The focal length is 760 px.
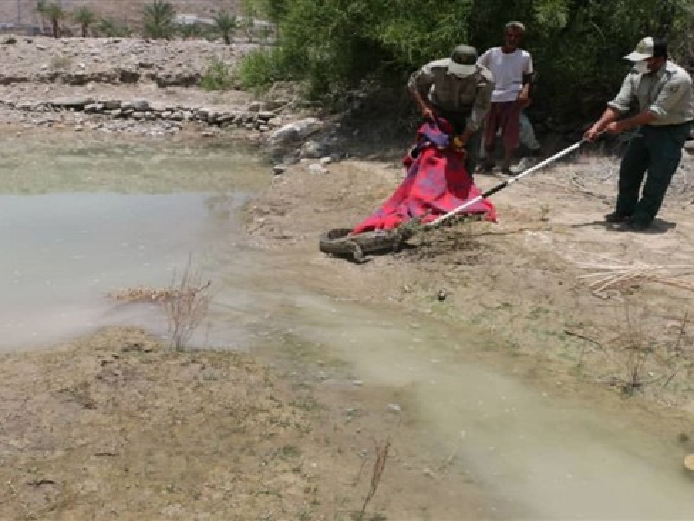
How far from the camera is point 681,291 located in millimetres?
4536

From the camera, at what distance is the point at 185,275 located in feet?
16.7

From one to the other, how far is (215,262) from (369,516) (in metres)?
3.20

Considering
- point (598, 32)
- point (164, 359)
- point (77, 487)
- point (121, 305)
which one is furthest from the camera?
point (598, 32)

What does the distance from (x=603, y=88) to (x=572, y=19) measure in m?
0.94

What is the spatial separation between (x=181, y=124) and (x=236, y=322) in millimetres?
8014

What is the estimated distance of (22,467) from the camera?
308 centimetres

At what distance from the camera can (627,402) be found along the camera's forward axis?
3.72 m

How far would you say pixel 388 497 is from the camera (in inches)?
117

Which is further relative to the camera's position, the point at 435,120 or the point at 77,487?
the point at 435,120

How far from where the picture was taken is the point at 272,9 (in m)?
10.6

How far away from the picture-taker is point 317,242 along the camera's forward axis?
239 inches

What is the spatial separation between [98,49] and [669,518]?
47.7 ft

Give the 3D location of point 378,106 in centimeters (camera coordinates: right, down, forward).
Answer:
(44, -213, 1051)

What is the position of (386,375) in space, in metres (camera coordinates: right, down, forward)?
(0.21, 0.60, 4.01)

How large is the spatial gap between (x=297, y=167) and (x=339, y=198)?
1.53 m

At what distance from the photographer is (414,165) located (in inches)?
240

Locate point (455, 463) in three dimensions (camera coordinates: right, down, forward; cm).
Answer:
(47, 87, 326)

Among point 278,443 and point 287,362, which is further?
point 287,362

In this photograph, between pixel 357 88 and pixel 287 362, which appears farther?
pixel 357 88

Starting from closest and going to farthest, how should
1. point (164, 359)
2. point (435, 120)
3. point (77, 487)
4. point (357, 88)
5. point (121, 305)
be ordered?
point (77, 487) → point (164, 359) → point (121, 305) → point (435, 120) → point (357, 88)

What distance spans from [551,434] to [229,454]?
146cm

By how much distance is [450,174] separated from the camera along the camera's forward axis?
596cm
